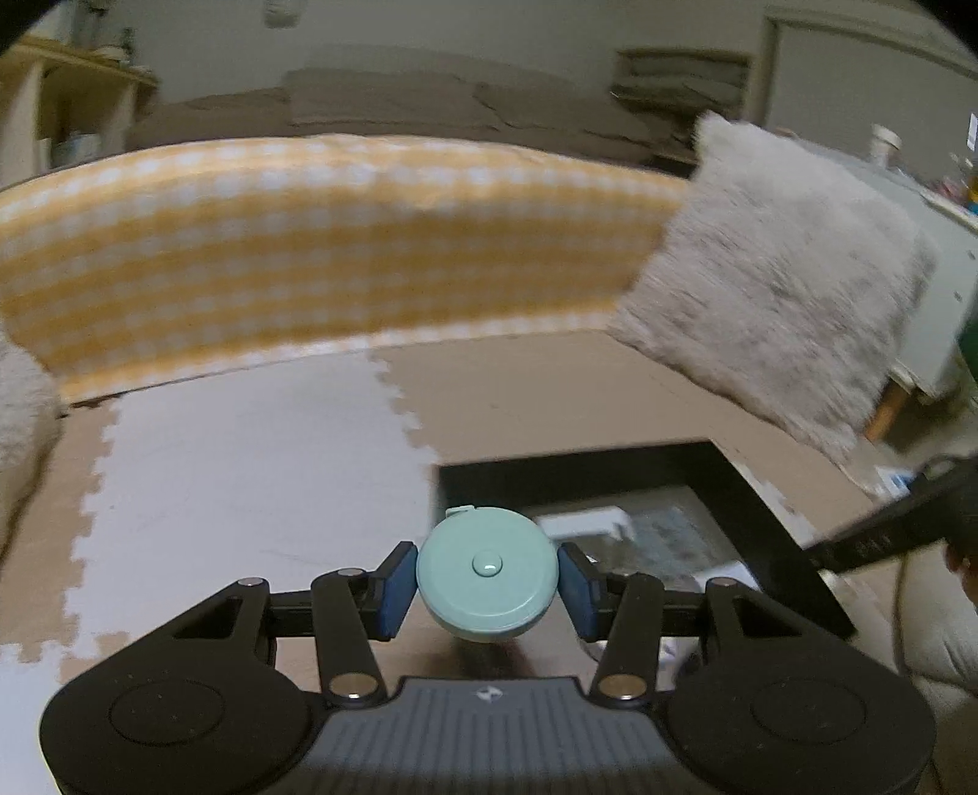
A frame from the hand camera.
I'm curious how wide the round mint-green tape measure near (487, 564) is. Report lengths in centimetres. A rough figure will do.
4 centimeters
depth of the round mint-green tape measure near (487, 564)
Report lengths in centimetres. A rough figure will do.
13 centimeters
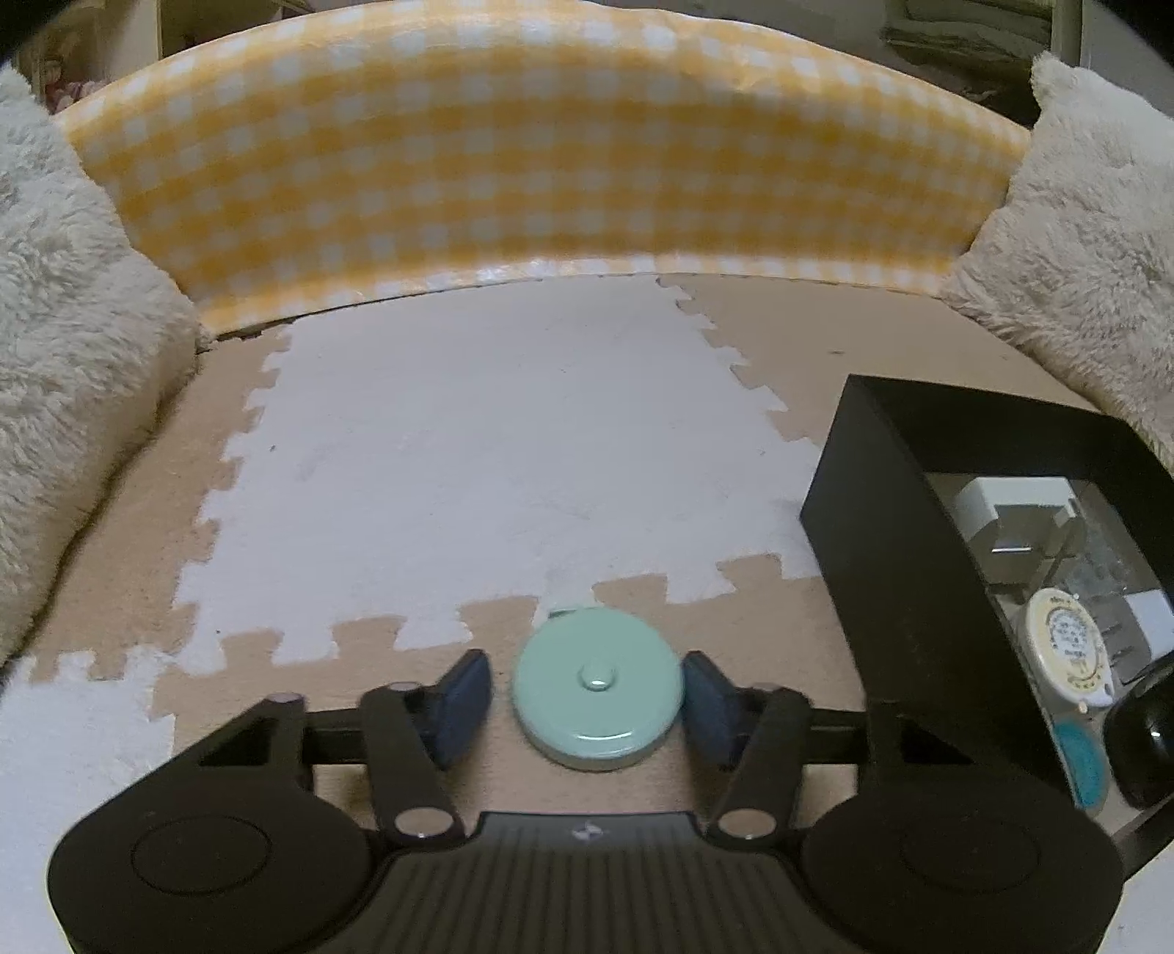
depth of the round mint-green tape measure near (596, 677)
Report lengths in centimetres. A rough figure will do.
15 centimeters
